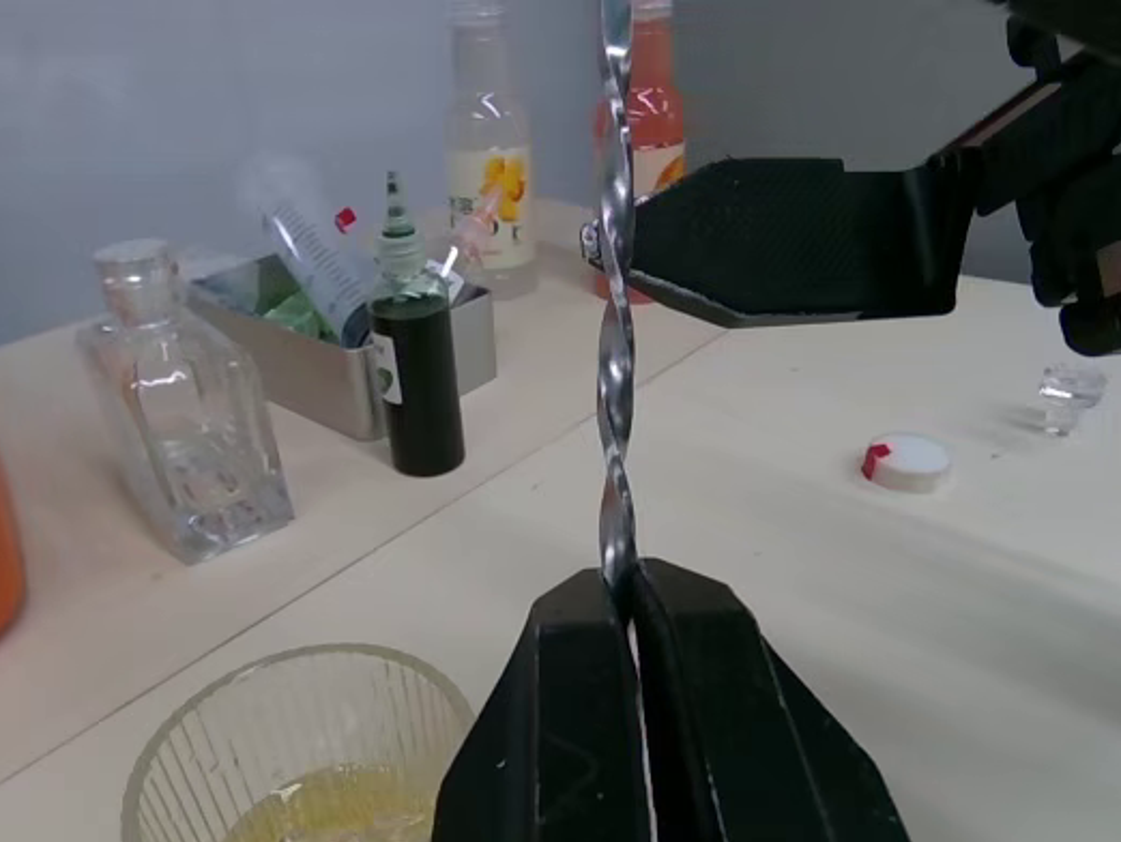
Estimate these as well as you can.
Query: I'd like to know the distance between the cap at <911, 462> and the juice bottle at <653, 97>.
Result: 12.6 inches.
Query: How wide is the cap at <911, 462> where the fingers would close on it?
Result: 1.5 inches.
